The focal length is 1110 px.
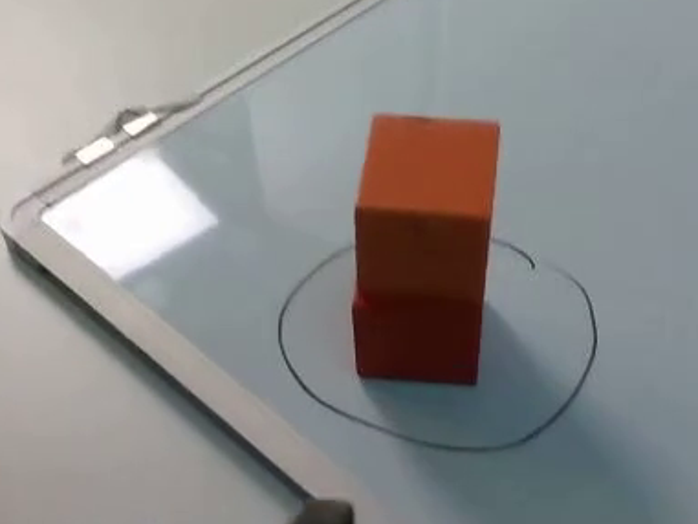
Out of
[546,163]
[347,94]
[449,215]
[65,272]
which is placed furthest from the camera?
[347,94]

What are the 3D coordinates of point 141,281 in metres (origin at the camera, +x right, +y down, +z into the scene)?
(-0.094, 0.009, 0.507)

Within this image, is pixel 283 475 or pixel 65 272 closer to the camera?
pixel 283 475

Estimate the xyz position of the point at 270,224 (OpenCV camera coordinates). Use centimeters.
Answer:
(-3.7, -1.8, 52.8)

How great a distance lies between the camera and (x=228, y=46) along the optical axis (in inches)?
25.03

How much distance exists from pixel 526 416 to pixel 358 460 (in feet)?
0.232

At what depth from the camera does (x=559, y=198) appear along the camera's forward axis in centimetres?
53.2

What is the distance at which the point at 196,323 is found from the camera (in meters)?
0.489

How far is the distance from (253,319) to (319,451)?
0.075 metres

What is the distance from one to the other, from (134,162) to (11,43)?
13.7 centimetres

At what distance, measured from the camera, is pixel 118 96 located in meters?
0.607

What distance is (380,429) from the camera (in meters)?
0.448

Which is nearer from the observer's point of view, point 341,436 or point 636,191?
point 341,436

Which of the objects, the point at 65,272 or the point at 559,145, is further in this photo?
the point at 559,145

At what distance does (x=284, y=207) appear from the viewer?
53.6 centimetres

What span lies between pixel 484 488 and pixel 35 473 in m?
0.177

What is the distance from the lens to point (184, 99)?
0.602 metres

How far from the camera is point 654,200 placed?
0.529 metres

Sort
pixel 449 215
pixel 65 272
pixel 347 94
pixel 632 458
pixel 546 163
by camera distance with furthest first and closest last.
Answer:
pixel 347 94
pixel 546 163
pixel 65 272
pixel 632 458
pixel 449 215

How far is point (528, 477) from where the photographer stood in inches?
16.97

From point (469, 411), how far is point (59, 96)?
0.299m

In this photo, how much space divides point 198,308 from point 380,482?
120 millimetres

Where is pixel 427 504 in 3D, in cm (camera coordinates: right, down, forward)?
(3.0, 9.3, 42.4)
